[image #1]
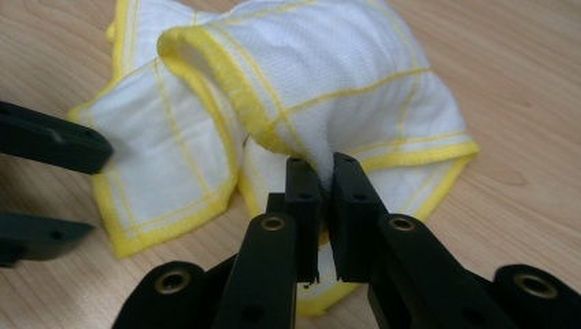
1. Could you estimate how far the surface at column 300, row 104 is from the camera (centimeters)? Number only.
9.2
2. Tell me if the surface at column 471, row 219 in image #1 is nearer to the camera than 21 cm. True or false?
True.
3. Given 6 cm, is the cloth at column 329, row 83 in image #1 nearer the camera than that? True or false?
False.
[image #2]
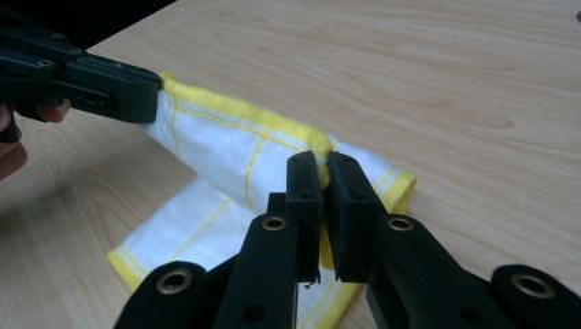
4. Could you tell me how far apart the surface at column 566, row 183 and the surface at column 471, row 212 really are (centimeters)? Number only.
5.6
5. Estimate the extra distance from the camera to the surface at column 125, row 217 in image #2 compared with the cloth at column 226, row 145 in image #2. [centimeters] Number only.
9.8
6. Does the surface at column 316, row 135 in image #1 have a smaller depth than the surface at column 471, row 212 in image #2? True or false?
True.
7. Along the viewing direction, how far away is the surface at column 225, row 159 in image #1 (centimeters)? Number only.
14.0
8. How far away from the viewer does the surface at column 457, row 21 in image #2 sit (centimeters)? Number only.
29.6
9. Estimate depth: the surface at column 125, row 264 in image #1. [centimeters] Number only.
13.1
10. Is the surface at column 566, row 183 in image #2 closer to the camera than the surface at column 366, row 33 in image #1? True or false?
False.
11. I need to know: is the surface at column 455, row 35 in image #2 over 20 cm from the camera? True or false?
True.
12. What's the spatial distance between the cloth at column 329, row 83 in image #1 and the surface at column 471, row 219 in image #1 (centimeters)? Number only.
11.4
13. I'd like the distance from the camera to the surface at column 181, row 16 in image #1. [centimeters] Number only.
18.6
